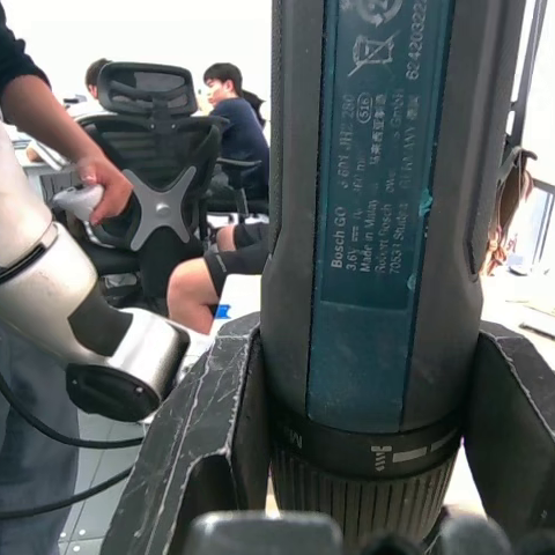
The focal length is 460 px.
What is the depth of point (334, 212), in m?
0.064
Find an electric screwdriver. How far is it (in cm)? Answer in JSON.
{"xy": [392, 89], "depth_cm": 5.8}
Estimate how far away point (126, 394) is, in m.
0.293
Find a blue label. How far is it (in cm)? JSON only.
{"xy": [387, 45], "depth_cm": 5.7}
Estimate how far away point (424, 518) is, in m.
0.086
